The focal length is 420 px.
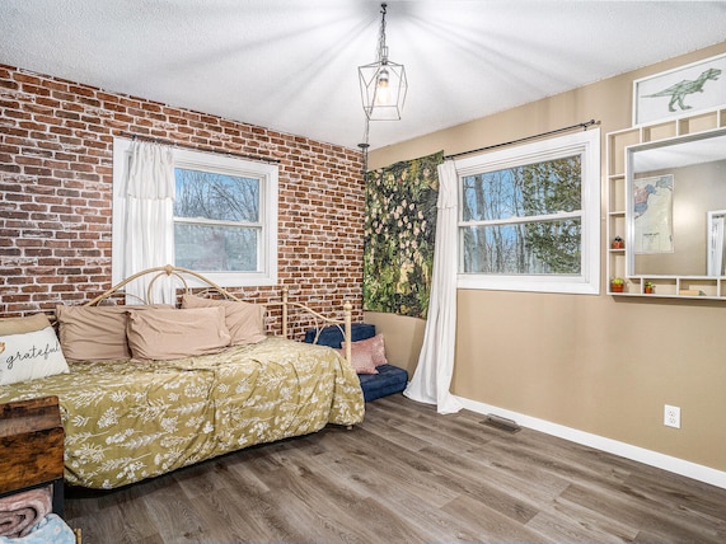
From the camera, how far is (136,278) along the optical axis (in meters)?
3.26

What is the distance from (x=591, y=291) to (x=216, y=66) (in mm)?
2976

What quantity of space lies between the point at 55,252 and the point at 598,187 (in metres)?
3.80

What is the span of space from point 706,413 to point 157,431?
3.16 metres

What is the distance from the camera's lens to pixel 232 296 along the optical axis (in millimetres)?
3766

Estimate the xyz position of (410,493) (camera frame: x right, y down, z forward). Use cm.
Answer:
(26, 122, 234)

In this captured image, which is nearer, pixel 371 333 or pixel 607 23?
pixel 607 23

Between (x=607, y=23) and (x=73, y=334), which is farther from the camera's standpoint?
(x=73, y=334)

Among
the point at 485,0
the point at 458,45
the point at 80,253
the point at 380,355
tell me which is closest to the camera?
the point at 485,0

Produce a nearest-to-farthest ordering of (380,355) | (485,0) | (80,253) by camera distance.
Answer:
(485,0) → (80,253) → (380,355)

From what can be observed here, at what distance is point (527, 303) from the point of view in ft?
10.9

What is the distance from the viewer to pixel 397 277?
4373 millimetres

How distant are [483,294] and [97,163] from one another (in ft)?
10.5

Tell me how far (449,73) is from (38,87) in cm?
280

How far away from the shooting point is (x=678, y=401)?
8.36 feet

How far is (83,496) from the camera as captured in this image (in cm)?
232

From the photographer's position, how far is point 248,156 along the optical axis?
392 cm

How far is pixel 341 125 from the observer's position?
3899mm

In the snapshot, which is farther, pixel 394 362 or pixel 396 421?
pixel 394 362

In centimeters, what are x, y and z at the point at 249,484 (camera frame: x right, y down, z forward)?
(-65, 122, 244)

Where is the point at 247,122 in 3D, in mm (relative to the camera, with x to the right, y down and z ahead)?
(-1051, -1359, 3887)

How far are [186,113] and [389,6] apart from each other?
7.03 ft

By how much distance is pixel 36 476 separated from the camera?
56.1 inches
